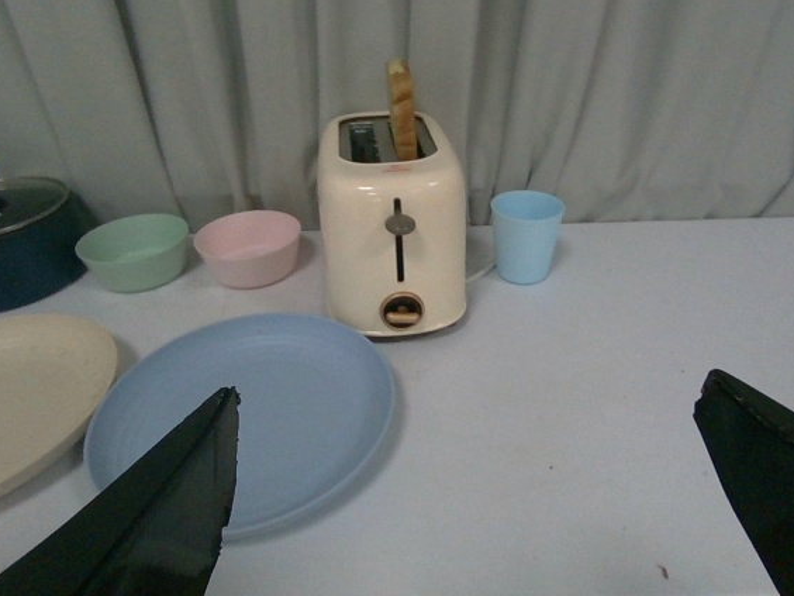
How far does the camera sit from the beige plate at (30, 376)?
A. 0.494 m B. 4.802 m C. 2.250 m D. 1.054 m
A. 0.494 m
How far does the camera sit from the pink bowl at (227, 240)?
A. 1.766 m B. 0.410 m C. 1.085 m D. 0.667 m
D. 0.667 m
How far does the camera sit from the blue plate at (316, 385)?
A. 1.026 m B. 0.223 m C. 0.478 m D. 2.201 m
C. 0.478 m
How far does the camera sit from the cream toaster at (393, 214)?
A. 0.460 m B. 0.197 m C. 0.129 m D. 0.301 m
A. 0.460 m
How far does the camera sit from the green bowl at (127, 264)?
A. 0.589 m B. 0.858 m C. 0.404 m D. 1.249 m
A. 0.589 m
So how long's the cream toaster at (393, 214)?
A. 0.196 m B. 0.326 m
A. 0.196 m
